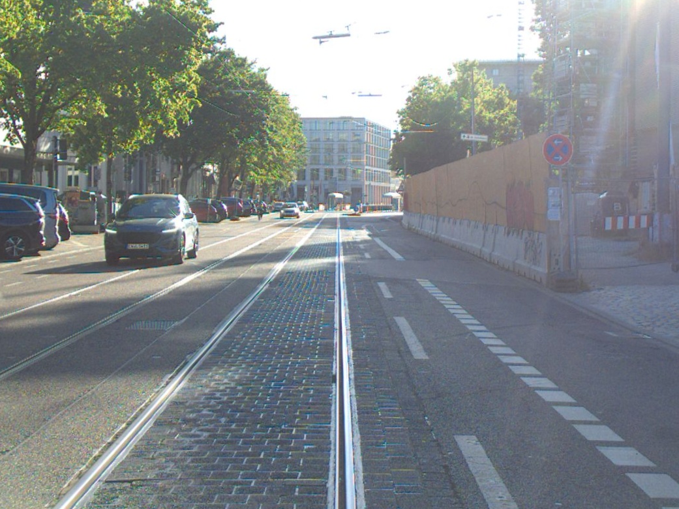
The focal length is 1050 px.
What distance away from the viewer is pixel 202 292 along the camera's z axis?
1774 centimetres

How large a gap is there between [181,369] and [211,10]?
28.5 m

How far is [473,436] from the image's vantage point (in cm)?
690

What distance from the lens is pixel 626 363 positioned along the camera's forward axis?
34.6 ft

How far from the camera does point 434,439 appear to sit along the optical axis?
6.85m

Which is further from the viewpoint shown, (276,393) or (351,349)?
(351,349)

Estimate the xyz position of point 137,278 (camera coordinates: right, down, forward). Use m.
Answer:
(-3.88, 0.44, 20.49)

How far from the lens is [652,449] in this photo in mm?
6747

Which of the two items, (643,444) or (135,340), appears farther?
(135,340)

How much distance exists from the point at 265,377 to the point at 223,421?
186cm

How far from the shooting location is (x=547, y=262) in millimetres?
21654

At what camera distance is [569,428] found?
724 centimetres

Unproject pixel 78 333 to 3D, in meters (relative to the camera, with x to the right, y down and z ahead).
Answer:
(-2.97, 0.85, 12.15)

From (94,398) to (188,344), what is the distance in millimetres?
3215

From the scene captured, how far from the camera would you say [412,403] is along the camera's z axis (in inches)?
315

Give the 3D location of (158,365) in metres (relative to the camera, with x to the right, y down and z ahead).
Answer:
(-1.65, 0.97, 9.76)

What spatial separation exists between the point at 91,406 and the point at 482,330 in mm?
6322

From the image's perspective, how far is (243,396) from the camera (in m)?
8.27

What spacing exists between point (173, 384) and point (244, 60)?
220ft

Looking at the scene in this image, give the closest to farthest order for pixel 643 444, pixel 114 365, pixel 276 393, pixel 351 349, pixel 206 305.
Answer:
1. pixel 643 444
2. pixel 276 393
3. pixel 114 365
4. pixel 351 349
5. pixel 206 305

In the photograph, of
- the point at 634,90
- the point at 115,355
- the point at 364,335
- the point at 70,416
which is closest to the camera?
the point at 70,416

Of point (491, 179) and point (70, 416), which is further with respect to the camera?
point (491, 179)

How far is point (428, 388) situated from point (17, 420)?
3.32 metres
